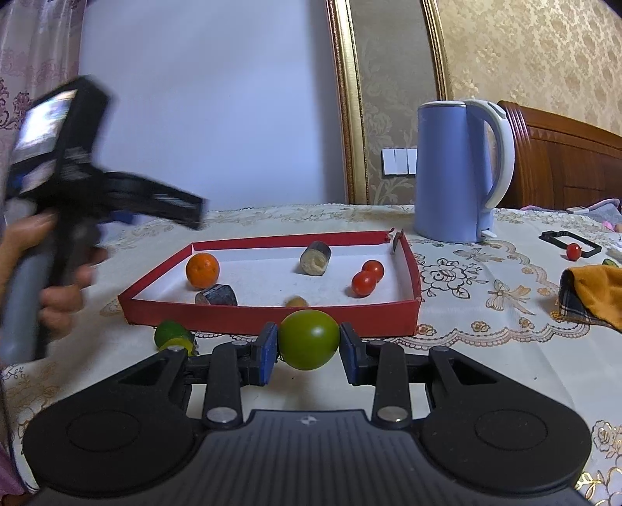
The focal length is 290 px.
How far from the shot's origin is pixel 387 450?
1.80 inches

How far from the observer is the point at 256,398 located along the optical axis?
0.189 meters

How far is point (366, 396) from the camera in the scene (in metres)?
0.182

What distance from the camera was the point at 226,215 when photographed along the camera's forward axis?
31.72 inches

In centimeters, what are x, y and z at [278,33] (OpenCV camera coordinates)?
(-11.7, -88.0, 87.3)

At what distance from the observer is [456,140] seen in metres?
0.386

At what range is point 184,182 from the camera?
3.630ft

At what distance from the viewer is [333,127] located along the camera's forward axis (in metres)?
1.008

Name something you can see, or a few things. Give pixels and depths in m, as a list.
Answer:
- green fruit (309, 339): 0.131 m

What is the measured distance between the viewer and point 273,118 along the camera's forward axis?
1.006m

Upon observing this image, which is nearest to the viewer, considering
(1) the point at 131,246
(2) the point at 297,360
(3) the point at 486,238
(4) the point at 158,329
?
(2) the point at 297,360

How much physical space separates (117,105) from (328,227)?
119.4 cm

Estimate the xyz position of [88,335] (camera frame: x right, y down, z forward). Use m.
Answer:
(-0.264, 0.090, 0.267)

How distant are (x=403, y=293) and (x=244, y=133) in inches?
38.09

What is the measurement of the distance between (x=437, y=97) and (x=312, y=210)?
2.131 feet

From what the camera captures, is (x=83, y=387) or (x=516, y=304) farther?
(x=516, y=304)

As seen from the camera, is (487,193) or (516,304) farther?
(487,193)

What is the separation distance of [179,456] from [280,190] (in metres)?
1.109
